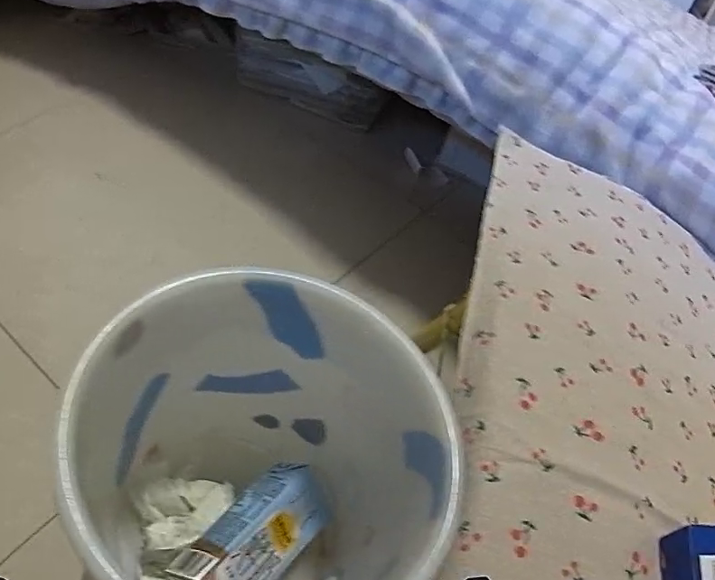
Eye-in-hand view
**Question:** Is the gap between the camera and the light blue carton near x=265, y=533 smaller than 20 cm? Answer yes or no.
**Answer:** No.

**Question:** How much greater is the camera distance to the spot at x=354, y=230 than to the spot at x=319, y=355? Report lengths in centimeters.
**Answer:** 48.1

**Question:** Less than 41 cm between the lens and the white trash bin near x=111, y=361? Answer yes or no.
**Answer:** Yes.

**Question:** What depth would a depth sensor at the camera report for the spot at x=298, y=429? Report lengths in centimeters.
**Answer:** 36.9

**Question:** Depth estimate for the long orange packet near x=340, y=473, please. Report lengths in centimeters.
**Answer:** No long orange packet visible.

**Question:** At which pixel can you see the checked blue duvet, and how far away, in centimeters?
**Answer:** x=437, y=2, 54.8 cm

